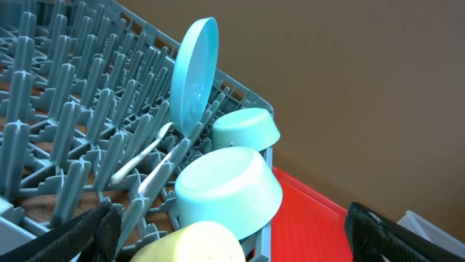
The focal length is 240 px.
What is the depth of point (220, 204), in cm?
21.0
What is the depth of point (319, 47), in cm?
53.5
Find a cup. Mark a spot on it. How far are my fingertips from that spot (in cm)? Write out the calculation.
Where the fingertips would meet: at (230, 215), depth ≈ 9.5 cm
Cup: at (228, 189), depth ≈ 21.4 cm
Ahead = object depth - fingertip depth = 21.4 - 9.5 = 11.9 cm
Right of the fingertips ≈ -0.3 cm
Down from the fingertips ≈ 1.9 cm
Distance = √(ahead² + right² + down²) = √(11.9² + (-0.3)² + 1.9²) = 12.1 cm
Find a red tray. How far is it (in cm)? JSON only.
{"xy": [309, 239], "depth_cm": 39.8}
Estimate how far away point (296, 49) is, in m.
0.543
